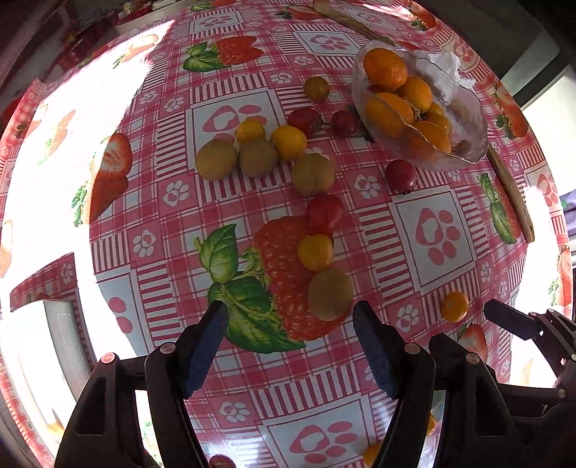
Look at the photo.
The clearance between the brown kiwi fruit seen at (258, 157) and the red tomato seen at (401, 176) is 7 centimeters.
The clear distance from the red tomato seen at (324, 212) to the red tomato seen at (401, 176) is 4 centimeters.
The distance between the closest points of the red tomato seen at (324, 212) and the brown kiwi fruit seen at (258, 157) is 3 centimeters.
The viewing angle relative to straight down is 13°.
